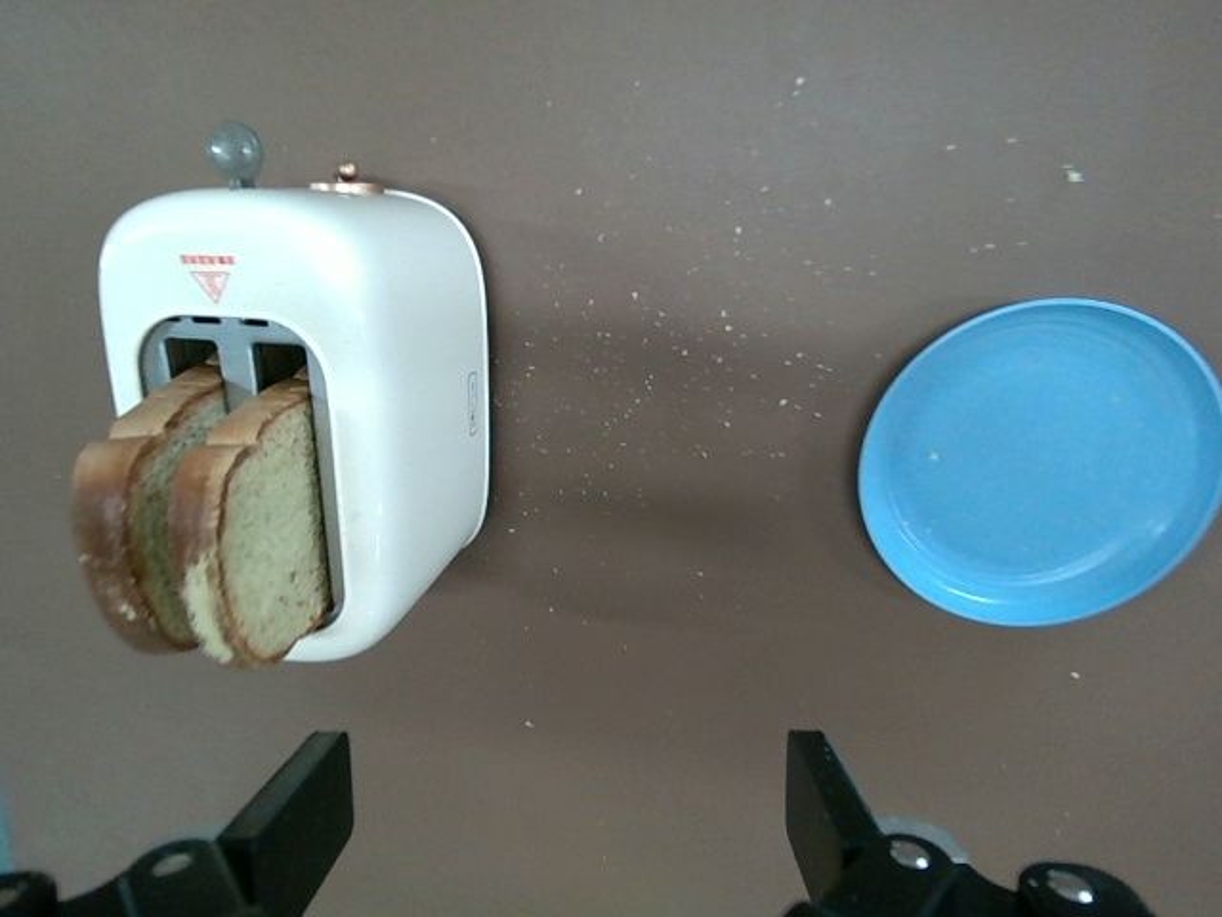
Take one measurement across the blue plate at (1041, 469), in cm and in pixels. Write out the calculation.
Actual size: about 19.6 cm
Edge pixels: (1040, 300), (1040, 623)
Apparent size = 623 - 300 = 323 px
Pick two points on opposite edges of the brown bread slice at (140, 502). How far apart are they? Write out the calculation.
Actual size: about 10.0 cm
Edge pixels: (123, 637), (155, 389)
Apparent size = sqrt((155 - 123)^2 + (637 - 389)^2) = 250 px
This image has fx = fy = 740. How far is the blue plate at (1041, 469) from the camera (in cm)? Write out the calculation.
Distance = focal length * actual size / apparent size = 740 * 19.6 / 323 = 44.9 cm
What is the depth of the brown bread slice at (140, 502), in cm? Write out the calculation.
Distance = focal length * actual size / apparent size = 740 * 10.0 / 250 = 29.6 cm
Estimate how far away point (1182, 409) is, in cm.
40.9
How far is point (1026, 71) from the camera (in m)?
0.380
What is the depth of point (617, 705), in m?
0.539
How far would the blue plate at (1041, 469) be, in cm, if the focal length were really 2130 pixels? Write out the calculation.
Distance = focal length * actual size / apparent size = 2130 * 19.6 / 323 = 129.3 cm
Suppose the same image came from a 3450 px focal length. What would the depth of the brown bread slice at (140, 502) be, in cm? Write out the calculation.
Distance = focal length * actual size / apparent size = 3450 * 10.0 / 250 = 138.0 cm
